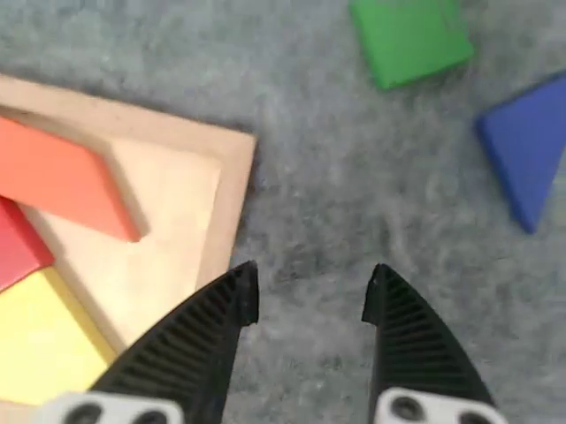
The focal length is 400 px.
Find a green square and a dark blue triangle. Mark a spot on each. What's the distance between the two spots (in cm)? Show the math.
Green square: pixel (411, 37), depth ≈ 14.4 cm
Dark blue triangle: pixel (529, 145), depth ≈ 14.9 cm
Difference across the image ≈ 5.9 cm
Depth difference = 14.9 - 14.4 = 0.5 cm
Distance = √(difference across the image² + depth difference²) = √(5.9² + 0.5²) = 5.9 cm
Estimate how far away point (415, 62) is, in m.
0.14
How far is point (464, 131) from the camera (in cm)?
15.5
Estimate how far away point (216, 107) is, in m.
0.15
